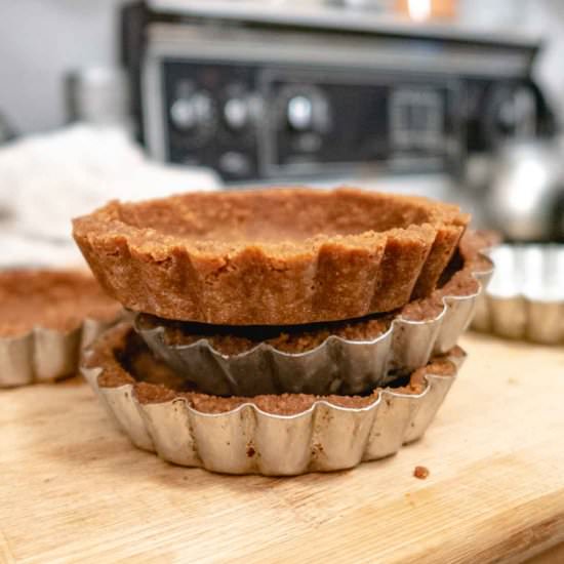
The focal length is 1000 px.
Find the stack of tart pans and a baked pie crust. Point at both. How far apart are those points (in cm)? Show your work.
Stack of tart pans: at (280, 323), depth: about 29.1 cm
Baked pie crust: at (271, 252), depth: about 27.8 cm
Gap across the image: about 2.0 cm
Depth gap = 29.1 - 27.8 = 1.3 cm
Distance = sqrt(gap across the image^2 + depth gap^2) = sqrt(2.0^2 + 1.3^2) = 2.4 cm
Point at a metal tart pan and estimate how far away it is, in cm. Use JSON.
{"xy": [276, 433], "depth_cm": 29.2}
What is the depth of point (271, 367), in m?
0.303
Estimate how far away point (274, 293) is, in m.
0.283
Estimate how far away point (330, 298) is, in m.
0.289
